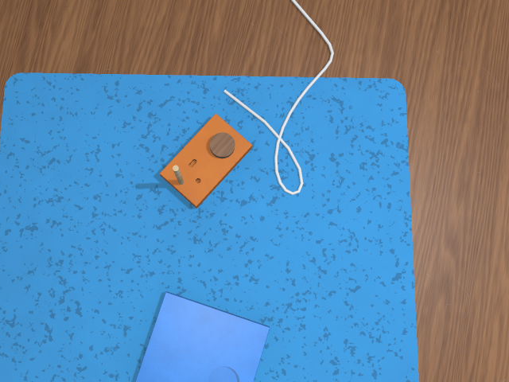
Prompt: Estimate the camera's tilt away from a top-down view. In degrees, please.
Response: 10

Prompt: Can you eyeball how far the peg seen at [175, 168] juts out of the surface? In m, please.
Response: 0.07

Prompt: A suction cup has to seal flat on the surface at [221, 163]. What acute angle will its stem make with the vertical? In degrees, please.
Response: 0

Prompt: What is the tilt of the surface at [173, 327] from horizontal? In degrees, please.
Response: 0

